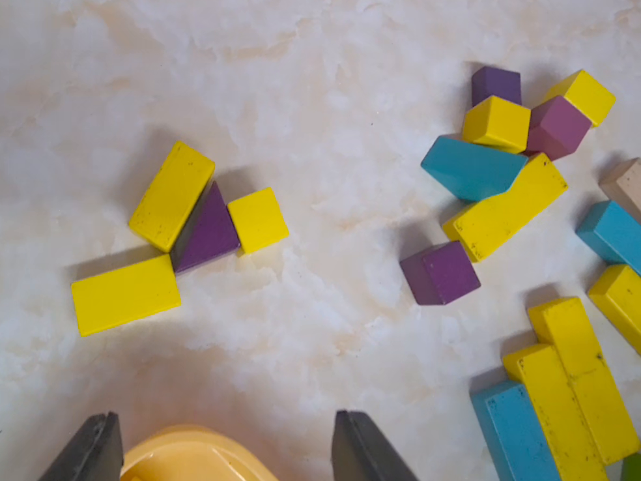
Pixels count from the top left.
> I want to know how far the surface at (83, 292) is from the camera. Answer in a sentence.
The camera's distance to the surface at (83, 292) comes out to 23.3 cm.
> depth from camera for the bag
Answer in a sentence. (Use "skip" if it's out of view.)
skip
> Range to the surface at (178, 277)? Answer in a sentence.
The surface at (178, 277) has a depth from the camera of 26.7 cm.
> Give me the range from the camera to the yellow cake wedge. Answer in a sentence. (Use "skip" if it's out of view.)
skip
